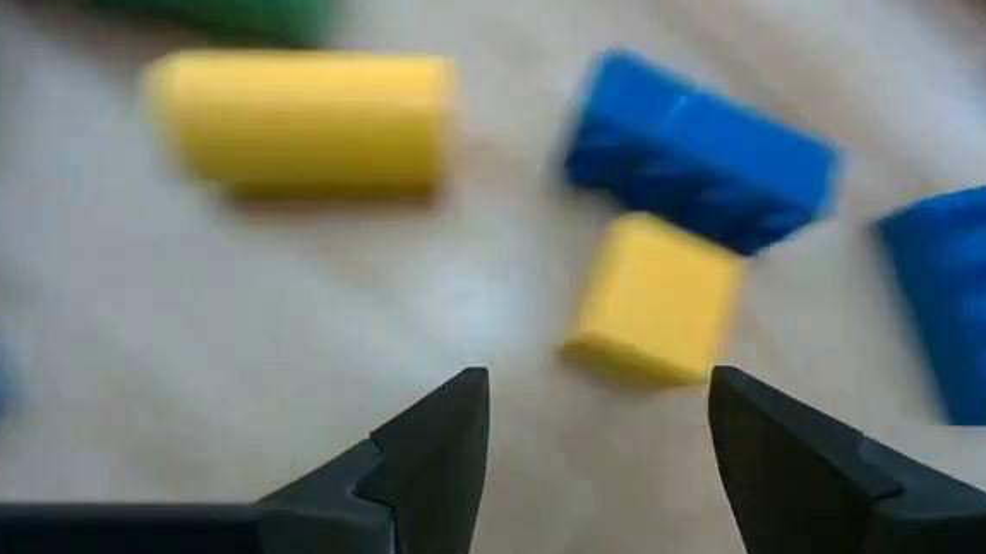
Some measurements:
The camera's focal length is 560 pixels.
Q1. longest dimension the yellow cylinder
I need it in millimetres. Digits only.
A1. 61

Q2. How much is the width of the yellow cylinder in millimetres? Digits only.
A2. 32

